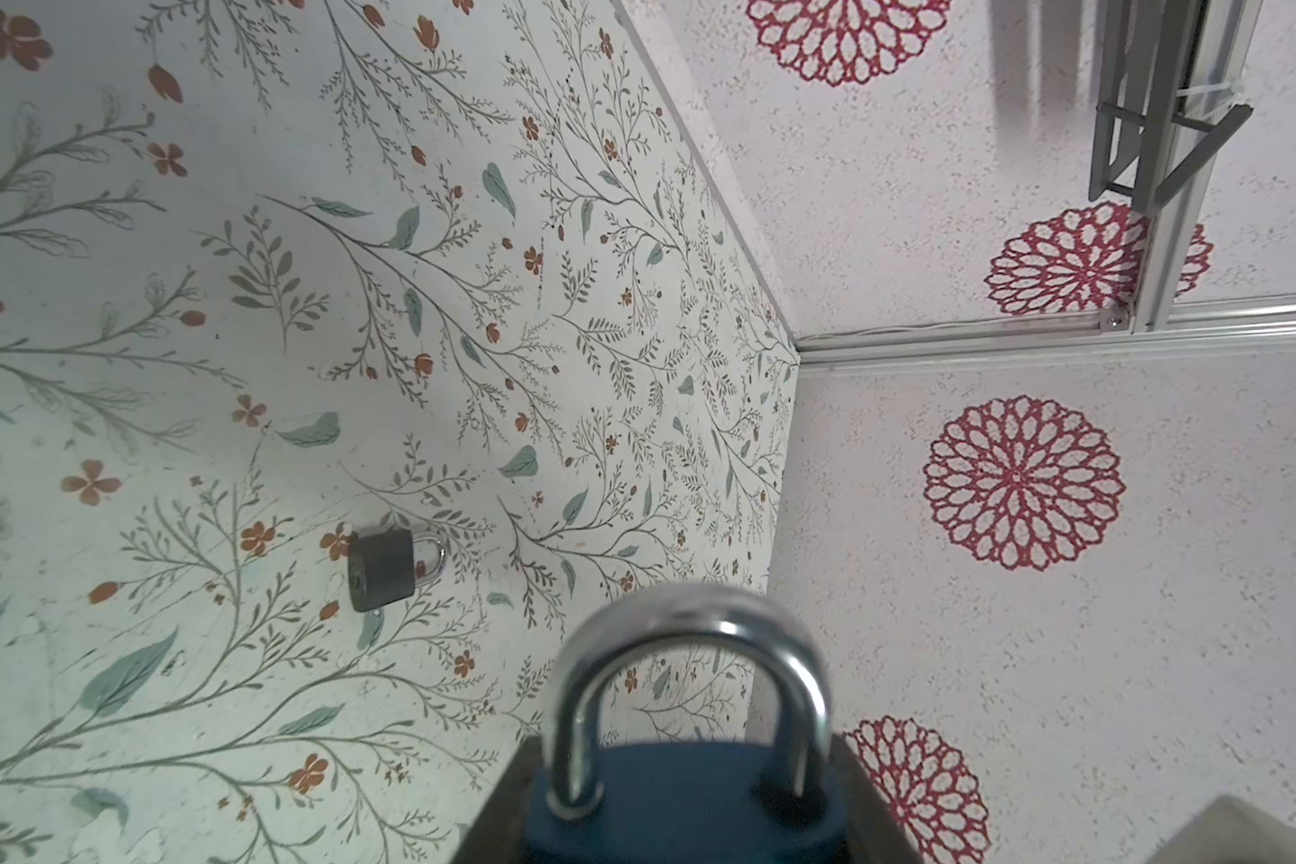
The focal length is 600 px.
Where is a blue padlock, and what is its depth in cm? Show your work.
Location: (682, 842)
Opposite edges: (545, 776), (831, 776)
Size in the image = 831 - 545 = 286 px
True size ≈ 3.6 cm
Depth = focal length * true size / size in the image = 600 * 3.6 / 286 = 7.6 cm
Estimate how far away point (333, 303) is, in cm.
28.5
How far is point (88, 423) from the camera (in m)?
0.209
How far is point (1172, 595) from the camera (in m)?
0.598
